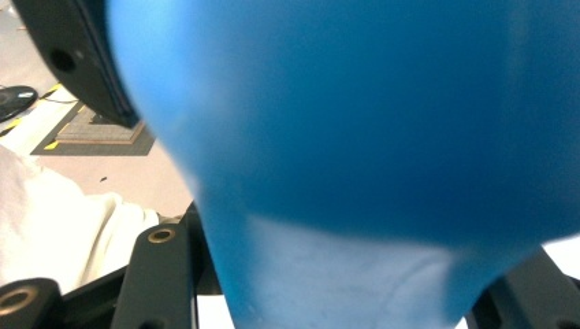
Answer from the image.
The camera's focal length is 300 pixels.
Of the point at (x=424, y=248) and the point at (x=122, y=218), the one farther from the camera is the point at (x=122, y=218).
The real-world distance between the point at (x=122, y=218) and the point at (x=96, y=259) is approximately 6.3 centimetres.
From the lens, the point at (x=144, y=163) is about 134.4 centimetres away.
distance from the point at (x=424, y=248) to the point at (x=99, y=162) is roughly 160.6 centimetres
